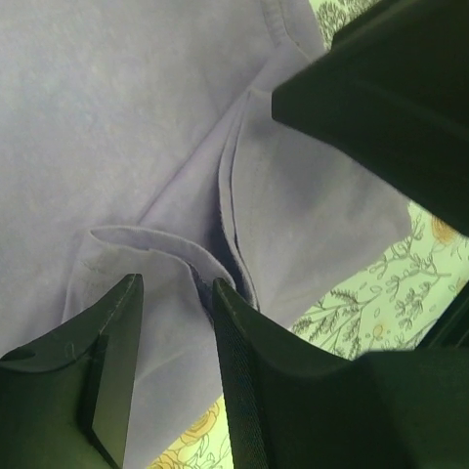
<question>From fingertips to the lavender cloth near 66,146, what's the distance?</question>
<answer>~2.7 inches</answer>
